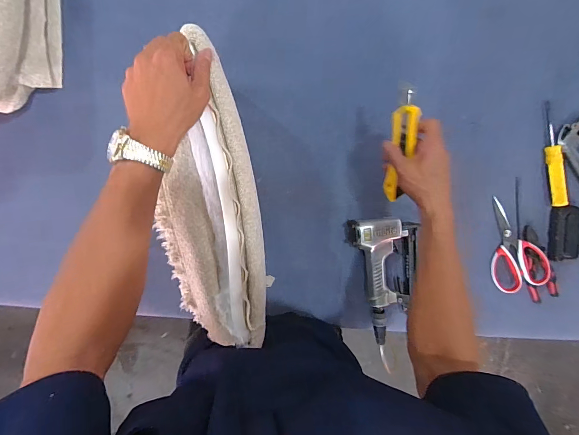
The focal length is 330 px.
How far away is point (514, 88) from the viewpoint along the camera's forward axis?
1.954ft

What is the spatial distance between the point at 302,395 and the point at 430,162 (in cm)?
32.7

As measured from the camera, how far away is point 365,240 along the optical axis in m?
0.59

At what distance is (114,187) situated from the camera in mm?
322

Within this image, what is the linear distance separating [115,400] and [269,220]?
1327mm

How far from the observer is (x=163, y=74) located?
1.088 ft

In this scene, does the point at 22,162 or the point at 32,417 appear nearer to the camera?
the point at 32,417

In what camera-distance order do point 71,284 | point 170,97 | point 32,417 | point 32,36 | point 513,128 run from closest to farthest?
point 32,417, point 71,284, point 170,97, point 32,36, point 513,128

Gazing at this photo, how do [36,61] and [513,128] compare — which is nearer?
[36,61]

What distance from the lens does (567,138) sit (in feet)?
2.01

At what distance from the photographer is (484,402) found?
1.077ft

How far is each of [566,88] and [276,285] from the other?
25.52 inches

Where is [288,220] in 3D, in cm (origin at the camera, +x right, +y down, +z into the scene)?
(-0.2, 0.6, 64.5)

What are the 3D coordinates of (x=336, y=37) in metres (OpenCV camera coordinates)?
(0.083, -0.317, 0.577)

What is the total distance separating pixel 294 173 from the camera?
0.62 m

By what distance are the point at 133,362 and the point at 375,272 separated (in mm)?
1346

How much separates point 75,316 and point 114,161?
150mm

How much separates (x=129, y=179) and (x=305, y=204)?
1.197 feet

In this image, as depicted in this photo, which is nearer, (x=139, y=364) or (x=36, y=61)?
(x=36, y=61)

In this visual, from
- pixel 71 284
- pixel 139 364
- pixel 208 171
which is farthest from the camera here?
pixel 139 364

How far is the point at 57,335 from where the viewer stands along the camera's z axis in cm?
28.4

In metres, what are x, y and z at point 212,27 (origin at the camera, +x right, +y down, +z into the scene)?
(-0.134, -0.331, 0.572)

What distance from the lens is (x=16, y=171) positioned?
582 millimetres
